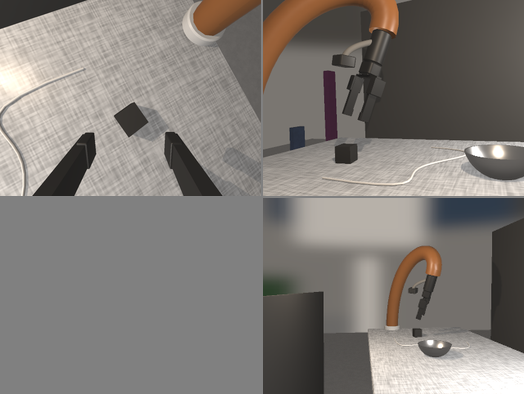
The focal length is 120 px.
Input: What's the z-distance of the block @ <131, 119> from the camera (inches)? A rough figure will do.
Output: 7 inches.
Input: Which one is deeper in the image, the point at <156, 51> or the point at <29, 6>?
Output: The point at <29, 6>.
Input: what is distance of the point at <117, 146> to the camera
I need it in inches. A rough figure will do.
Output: 8 inches.
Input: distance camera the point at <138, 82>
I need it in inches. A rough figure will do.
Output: 9 inches.
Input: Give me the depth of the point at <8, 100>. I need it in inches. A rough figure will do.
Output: 7 inches.
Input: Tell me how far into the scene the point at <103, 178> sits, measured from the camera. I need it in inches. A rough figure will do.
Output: 8 inches.
